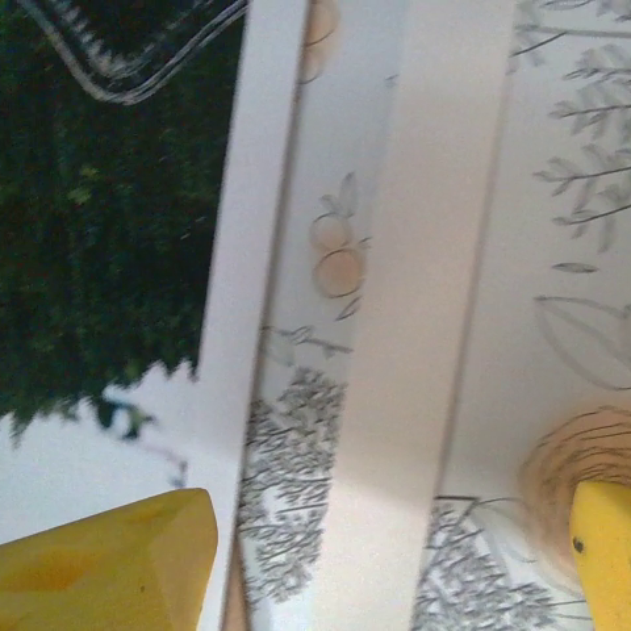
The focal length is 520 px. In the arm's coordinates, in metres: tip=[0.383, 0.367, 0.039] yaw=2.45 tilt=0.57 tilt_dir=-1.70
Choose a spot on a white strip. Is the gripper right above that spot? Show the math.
White strip: at (442, 151)
Spot straight below the gripper: (426, 477)
Gap right in the image ~ 0.006 m
Gap up in the image ~ 0.073 m
Image right, in the arm's axes = (cos(yaw), sin(yaw)) = (cos(2.45), sin(2.45)) = (-0.770, 0.638)
Image up, in the arm's axes = (-sin(yaw), cos(yaw)) = (-0.638, -0.770)
Move = gap right * image right + gap up * image up = 0.006 * (-0.770, 0.638) + 0.073 * (-0.638, -0.770) = (-0.051, -0.052) m
Target = tip + move = (0.383, 0.367) + (-0.051, -0.052) = (0.332, 0.315) m
Length of the move = sqrt((-0.051)**2 + (-0.052)**2) = 0.073 m
Lined up (within 0.02 m)? 0.073 >= 0.02, so no
